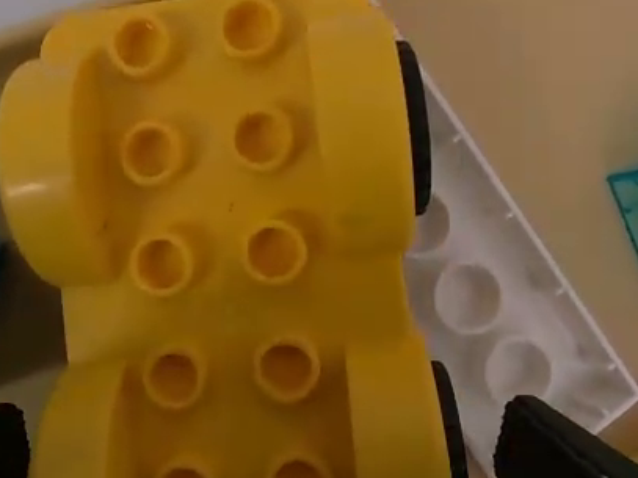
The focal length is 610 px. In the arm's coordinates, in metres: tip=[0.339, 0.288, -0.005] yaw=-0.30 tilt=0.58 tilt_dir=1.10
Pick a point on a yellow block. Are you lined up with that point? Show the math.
Yellow block: at (203, 151)
Where the gripper would land: (265, 434)
Error right in the image ≈ -0.009 m
Error up in the image ≈ 0.040 m
Image right, in the arm's axes = (cos(yaw), sin(yaw)) = (cos(-0.30), sin(-0.30)) = (0.955, -0.296)
Image up, in the arm's axes = (-sin(yaw), cos(yaw)) = (0.296, 0.955)
Move = error right × image right + error up × image up = -0.009 × (0.955, -0.296) + 0.040 × (0.296, 0.955) = (0.003, 0.041) m
Target = tip + move = (0.339, 0.288) + (0.003, 0.041) = (0.342, 0.329) m
Length of the move = √(0.003² + 0.041²) = 0.041 m
Lined up (within 0.02 m)? 0.041 ≥ 0.02, so no
